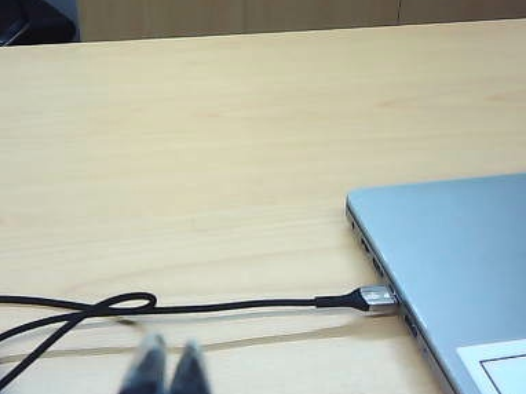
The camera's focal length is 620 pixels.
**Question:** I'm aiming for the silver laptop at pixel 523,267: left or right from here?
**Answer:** Right.

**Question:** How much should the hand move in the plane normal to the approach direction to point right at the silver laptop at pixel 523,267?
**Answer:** Right: 16.0 cm, down: 14.8 cm.

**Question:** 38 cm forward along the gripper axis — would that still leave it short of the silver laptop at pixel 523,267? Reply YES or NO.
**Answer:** NO.

